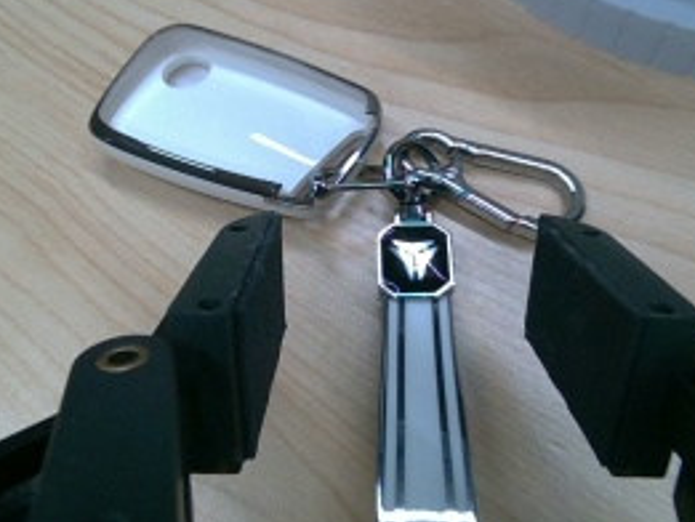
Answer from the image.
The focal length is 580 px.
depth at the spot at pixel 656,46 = 147mm
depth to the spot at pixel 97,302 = 136mm
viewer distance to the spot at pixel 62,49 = 173mm
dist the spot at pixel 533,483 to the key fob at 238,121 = 105mm
